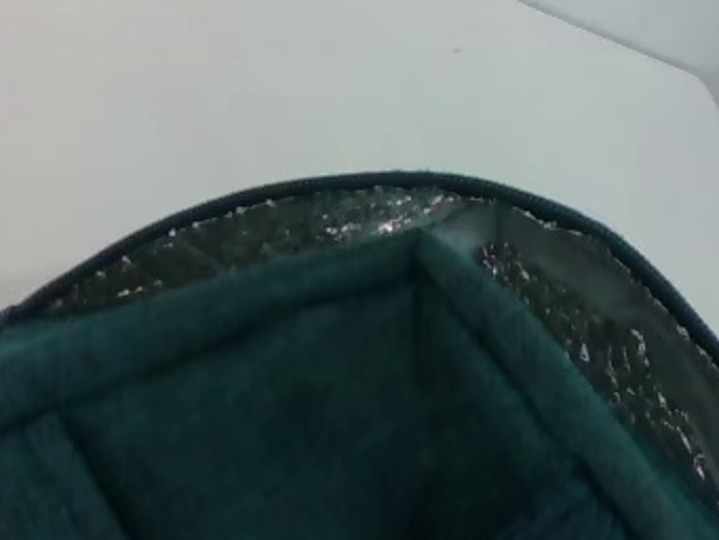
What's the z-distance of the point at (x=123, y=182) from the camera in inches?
15.8 in.
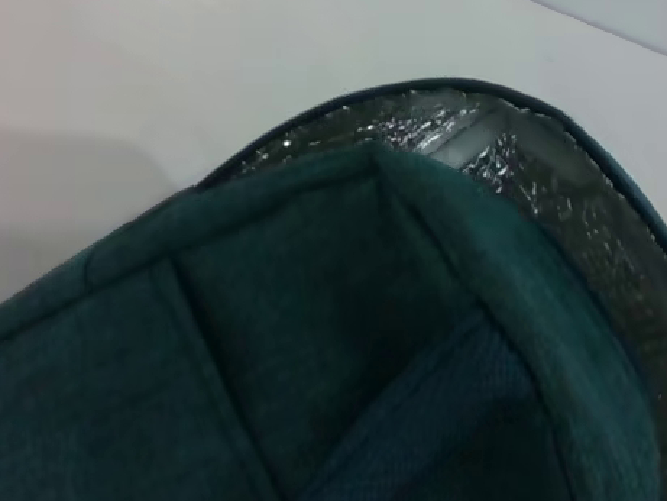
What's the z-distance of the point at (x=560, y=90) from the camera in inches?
24.5 in.
